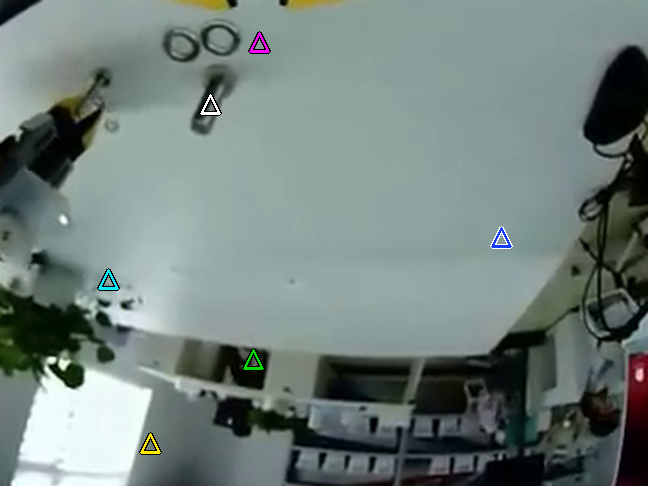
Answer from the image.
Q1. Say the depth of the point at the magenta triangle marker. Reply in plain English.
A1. That's 28.7 centimeters.

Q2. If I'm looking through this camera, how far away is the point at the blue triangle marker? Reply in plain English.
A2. Depth: 52.5 centimeters.

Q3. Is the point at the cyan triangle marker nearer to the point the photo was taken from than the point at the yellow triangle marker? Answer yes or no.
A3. yes

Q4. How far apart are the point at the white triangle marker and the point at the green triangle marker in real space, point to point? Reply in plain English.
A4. About 406.3 centimeters, straight-line.

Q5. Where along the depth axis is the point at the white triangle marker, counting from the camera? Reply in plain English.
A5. It's roughly 30.0 centimeters from the lens.

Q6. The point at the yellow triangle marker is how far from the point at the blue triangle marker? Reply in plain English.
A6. They're about 501.2 centimeters apart.

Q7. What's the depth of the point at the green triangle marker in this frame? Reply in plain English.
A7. 406.0 centimeters, roughly.

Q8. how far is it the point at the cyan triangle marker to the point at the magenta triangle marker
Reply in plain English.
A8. roughly 84.3 centimeters

